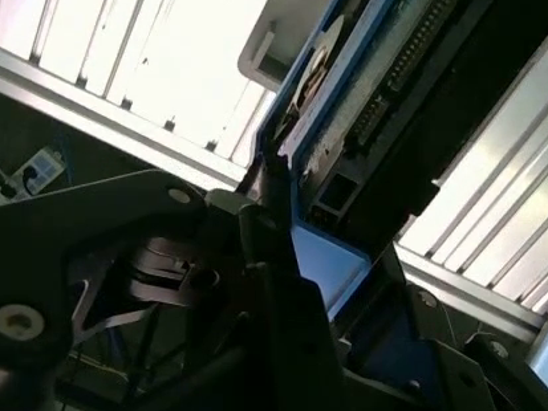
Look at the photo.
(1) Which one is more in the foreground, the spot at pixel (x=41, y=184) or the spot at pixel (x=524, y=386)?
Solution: the spot at pixel (x=524, y=386)
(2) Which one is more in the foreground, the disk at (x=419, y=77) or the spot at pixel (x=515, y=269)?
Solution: the disk at (x=419, y=77)
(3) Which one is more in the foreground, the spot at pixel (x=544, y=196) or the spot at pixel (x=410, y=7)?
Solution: the spot at pixel (x=410, y=7)
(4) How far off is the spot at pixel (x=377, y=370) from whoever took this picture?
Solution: 11.5 cm
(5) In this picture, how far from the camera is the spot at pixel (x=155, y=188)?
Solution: 10.6 cm
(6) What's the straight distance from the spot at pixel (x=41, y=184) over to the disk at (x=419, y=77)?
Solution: 144.4 cm
